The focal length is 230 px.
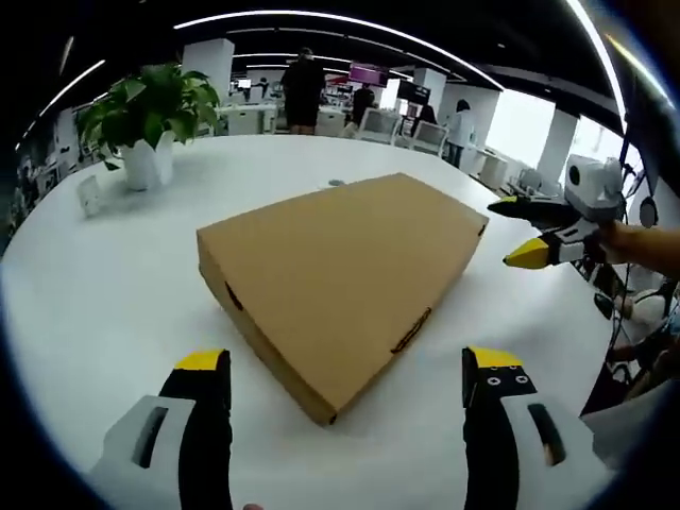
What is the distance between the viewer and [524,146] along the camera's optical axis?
3397 mm

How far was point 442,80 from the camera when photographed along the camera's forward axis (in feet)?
15.008

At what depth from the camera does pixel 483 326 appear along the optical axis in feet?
0.764

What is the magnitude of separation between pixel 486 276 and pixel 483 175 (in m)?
4.846

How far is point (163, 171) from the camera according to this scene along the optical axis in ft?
1.228

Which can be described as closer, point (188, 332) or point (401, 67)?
point (188, 332)

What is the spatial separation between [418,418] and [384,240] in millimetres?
154

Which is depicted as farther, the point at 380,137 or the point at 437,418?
the point at 380,137

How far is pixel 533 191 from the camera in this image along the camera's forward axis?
2.959m

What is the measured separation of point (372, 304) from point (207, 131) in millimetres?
3222

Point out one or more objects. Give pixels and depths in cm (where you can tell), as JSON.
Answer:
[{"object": "potted plant", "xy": [149, 122]}, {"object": "white round table", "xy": [96, 308]}, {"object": "closed brown shoe box", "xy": [345, 282], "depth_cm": 13.3}]

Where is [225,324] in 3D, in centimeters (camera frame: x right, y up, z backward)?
(-11.7, -6.8, -18.6)

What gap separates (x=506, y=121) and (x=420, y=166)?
210.37 inches

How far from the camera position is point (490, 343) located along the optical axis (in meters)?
0.212

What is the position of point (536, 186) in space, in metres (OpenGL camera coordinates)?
(3.455, 1.232, -2.903)

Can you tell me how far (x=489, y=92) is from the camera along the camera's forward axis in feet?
12.584

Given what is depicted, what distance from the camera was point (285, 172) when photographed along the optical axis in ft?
1.628

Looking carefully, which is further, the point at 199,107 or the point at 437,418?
the point at 199,107
